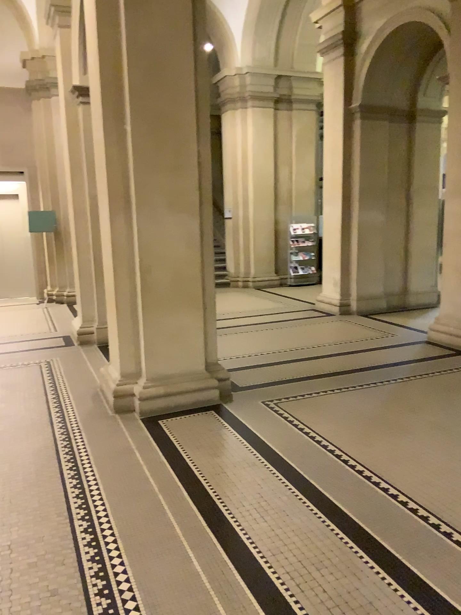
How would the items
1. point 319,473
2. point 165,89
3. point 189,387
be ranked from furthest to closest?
1. point 189,387
2. point 165,89
3. point 319,473

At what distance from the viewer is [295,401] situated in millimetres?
4438

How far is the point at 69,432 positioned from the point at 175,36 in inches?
125

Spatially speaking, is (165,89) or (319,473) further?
(165,89)

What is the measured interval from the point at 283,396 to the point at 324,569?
2252 mm

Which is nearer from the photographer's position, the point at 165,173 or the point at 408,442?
the point at 408,442

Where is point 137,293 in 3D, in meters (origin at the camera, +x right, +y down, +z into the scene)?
(-0.78, -0.06, 4.30)

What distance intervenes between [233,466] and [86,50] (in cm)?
358

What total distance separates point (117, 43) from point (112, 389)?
280 centimetres

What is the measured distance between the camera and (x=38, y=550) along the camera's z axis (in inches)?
99.1

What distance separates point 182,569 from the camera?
2369 mm

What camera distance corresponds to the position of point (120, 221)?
4.14 metres

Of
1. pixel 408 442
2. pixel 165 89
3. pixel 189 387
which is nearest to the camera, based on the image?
pixel 408 442

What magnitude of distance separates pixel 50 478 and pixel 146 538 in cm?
95

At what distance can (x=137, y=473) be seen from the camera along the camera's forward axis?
10.6ft

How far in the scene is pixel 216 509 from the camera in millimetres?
2824

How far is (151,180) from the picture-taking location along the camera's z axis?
13.5 feet

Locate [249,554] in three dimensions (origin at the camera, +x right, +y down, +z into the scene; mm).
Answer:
(97, 1215, 2441)

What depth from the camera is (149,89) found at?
3.99 metres

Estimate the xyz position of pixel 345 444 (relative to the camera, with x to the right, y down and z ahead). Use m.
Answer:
(0.81, 1.00, 3.57)

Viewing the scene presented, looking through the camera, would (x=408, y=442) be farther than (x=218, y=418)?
No

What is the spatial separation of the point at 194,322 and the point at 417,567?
258cm

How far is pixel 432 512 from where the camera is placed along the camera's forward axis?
2756 mm
